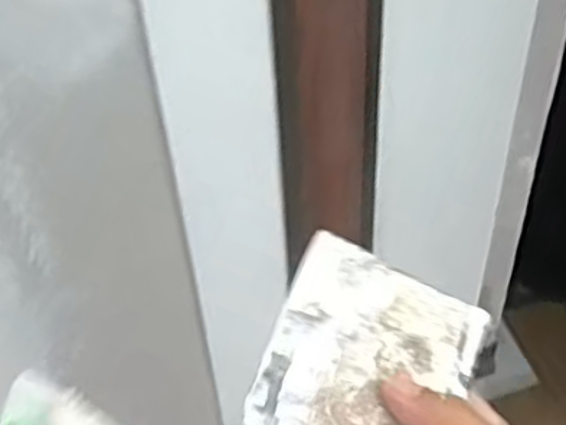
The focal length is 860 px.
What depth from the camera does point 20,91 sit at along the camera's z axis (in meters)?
0.697

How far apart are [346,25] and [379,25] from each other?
0.031 meters

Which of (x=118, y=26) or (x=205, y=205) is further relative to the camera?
(x=205, y=205)

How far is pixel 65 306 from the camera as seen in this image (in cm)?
89.7

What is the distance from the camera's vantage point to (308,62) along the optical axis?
29.99 inches

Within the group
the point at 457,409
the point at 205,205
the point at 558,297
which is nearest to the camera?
the point at 457,409

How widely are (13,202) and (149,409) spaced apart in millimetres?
344

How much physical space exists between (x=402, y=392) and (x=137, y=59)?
0.406 m

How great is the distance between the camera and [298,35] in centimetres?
73.9

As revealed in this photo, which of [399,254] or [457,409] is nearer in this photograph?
[457,409]

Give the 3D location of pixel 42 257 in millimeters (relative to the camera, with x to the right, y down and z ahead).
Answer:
(-236, 44, 840)

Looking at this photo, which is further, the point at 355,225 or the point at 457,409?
the point at 355,225

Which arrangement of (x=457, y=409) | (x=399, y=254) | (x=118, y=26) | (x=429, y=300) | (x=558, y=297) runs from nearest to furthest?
(x=457, y=409) → (x=429, y=300) → (x=118, y=26) → (x=399, y=254) → (x=558, y=297)

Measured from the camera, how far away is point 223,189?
83.3cm

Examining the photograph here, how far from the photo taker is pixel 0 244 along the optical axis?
809 mm

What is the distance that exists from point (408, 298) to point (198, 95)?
0.368 m

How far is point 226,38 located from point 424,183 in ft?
1.023

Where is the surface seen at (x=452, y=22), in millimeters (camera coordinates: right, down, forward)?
(156, -174, 781)

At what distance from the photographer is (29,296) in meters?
0.874

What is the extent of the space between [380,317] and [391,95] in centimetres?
41.8

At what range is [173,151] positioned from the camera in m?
0.786

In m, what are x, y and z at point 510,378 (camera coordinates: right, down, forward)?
(0.431, 0.314, 1.633)

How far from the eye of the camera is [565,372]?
5.499 ft
